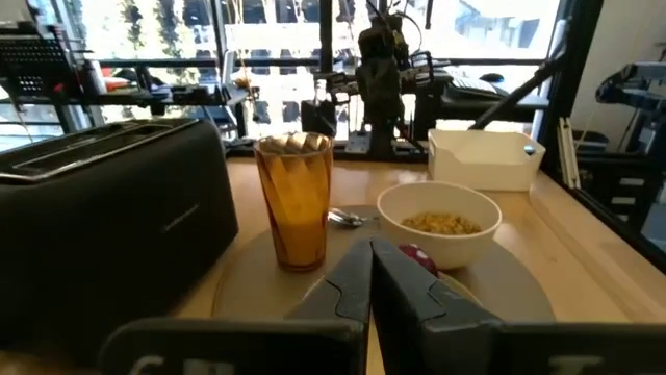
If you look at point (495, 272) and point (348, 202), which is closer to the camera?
point (495, 272)

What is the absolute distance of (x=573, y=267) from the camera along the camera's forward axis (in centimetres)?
42.7

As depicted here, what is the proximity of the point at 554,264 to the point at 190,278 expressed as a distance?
449mm

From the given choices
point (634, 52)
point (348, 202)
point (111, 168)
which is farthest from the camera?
point (634, 52)

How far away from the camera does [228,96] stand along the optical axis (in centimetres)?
205.7

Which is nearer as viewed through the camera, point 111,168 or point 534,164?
point 111,168

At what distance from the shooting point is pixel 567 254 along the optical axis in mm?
453

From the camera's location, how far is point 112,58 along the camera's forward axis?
3573 mm

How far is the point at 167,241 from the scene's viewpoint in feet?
1.085

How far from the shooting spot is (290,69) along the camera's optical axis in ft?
11.398

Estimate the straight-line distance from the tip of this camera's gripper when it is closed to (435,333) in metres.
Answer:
0.057

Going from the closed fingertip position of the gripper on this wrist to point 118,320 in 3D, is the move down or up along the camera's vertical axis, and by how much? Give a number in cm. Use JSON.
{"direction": "down", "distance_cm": 9.2}

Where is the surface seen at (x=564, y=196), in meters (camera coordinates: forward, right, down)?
(0.612, 0.418, 0.009)

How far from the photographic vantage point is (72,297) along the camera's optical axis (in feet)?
0.843

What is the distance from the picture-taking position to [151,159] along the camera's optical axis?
305 millimetres

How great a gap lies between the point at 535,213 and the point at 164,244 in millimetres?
547

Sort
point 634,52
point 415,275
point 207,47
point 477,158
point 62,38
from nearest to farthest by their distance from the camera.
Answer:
point 415,275 < point 477,158 < point 62,38 < point 634,52 < point 207,47

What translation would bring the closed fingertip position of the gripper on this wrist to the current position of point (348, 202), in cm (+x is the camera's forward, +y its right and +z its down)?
(48.4, 1.1, 0.1)

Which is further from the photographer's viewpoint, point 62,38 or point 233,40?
point 233,40

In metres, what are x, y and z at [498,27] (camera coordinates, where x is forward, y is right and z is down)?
(3.113, 1.518, -1.523)

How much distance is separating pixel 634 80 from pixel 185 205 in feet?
3.345

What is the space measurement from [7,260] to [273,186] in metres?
0.218

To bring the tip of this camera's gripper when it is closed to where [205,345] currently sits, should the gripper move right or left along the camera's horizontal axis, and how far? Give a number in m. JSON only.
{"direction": "left", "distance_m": 0.024}

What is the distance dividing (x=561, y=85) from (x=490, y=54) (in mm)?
2961

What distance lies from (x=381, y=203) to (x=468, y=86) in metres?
0.844

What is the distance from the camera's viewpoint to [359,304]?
2.52 inches

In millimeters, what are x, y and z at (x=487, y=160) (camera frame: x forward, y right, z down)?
(728, 328, -65)
